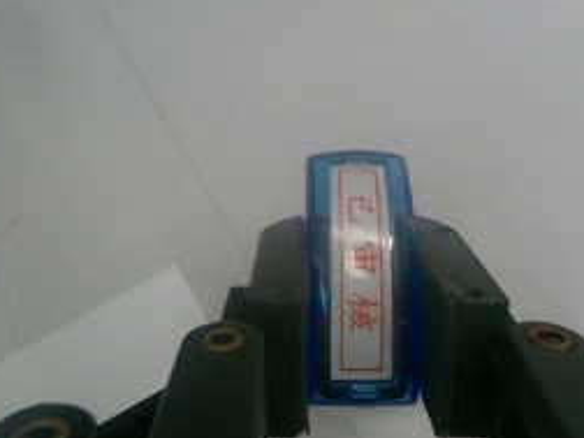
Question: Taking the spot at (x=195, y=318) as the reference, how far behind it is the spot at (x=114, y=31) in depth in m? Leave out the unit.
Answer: 0.080

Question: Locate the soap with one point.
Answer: no soap in this image

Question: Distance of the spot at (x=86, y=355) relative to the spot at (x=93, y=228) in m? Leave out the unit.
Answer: 0.055

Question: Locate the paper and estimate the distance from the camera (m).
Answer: (x=38, y=385), 0.185 metres

